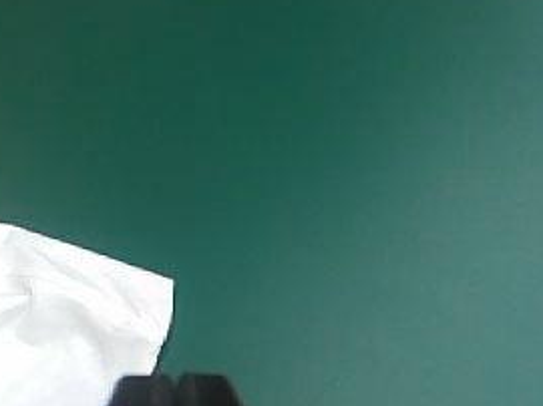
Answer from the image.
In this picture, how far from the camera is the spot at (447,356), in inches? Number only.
19.2
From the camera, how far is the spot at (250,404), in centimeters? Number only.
47.6
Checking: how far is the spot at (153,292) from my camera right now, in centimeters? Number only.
50.9
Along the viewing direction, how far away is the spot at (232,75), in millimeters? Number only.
593
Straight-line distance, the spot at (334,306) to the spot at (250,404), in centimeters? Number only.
6.7
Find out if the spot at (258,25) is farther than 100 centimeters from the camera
No.
